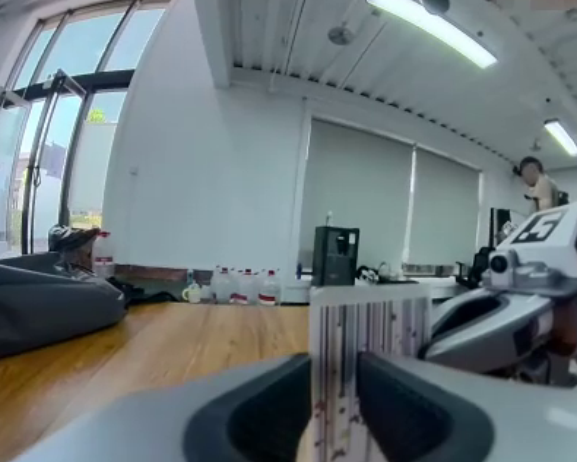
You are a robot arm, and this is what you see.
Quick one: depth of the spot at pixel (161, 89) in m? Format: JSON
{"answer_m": 2.5}

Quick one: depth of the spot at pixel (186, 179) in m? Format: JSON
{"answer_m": 2.6}

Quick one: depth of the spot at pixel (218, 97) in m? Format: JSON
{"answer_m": 2.6}

